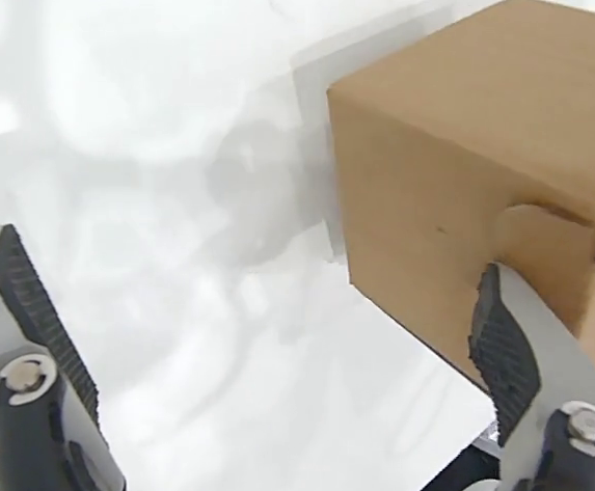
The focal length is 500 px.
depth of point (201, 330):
7 in
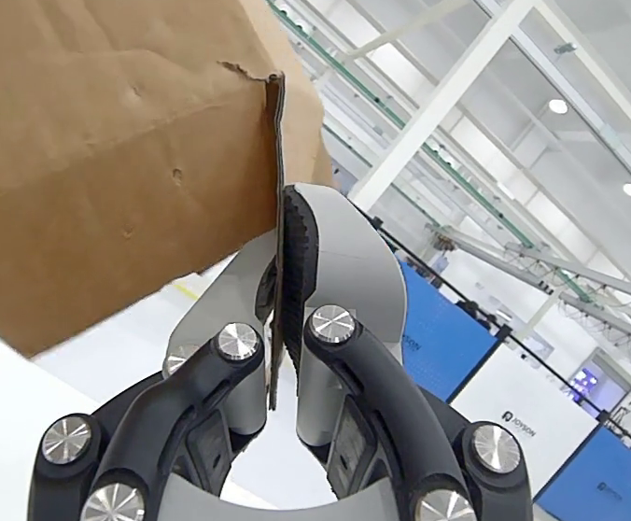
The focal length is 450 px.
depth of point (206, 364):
3 in
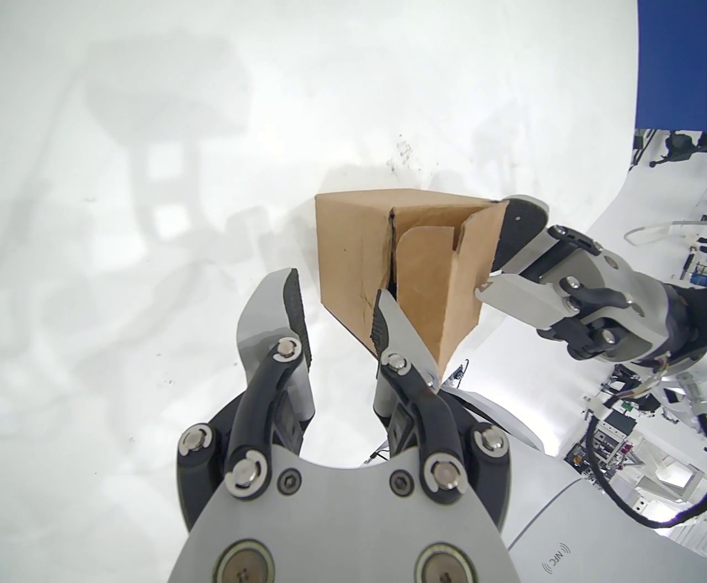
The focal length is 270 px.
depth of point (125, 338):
6 in
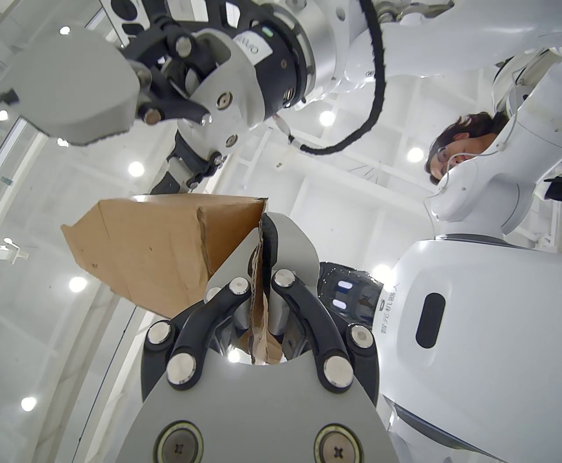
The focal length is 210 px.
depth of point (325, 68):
6 in
